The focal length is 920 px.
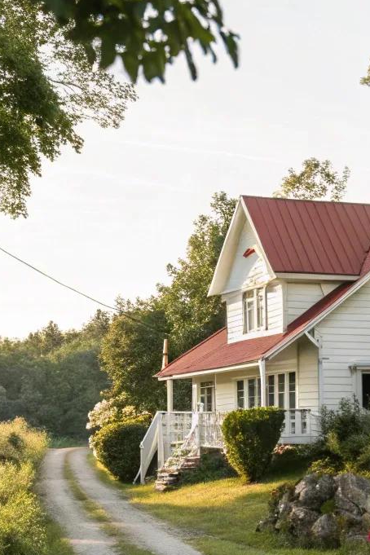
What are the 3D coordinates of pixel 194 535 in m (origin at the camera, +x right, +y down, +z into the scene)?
(0.23, 5.64, 19.77)

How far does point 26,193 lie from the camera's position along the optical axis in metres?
10.3

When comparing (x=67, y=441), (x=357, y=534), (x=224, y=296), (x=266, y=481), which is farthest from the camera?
(x=67, y=441)

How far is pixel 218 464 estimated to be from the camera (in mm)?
28486

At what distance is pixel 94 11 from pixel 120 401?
42.2 m

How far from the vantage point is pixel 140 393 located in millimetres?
44406

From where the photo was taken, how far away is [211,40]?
3.21 meters

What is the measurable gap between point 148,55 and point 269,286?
26.7 m

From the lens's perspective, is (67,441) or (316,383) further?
(67,441)

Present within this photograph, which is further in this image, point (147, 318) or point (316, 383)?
point (147, 318)

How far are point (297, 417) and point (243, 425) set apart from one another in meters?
2.05

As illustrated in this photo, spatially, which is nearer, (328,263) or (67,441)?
(328,263)

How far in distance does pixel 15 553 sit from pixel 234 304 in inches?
777

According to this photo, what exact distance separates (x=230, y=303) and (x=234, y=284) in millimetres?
1024

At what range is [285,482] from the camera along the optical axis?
22.0 meters

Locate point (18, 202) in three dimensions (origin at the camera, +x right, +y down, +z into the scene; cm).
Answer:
(-191, -85, 1067)

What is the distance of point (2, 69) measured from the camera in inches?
339

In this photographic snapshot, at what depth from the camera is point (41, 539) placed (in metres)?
15.9

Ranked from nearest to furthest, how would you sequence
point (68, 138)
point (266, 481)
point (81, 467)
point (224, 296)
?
point (68, 138) → point (266, 481) → point (224, 296) → point (81, 467)

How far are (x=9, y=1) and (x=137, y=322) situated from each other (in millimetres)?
33946

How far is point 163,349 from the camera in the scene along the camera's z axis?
40.7 metres

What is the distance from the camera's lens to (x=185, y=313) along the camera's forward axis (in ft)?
147

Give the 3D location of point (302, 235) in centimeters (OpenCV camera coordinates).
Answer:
(364, -125, 2980)
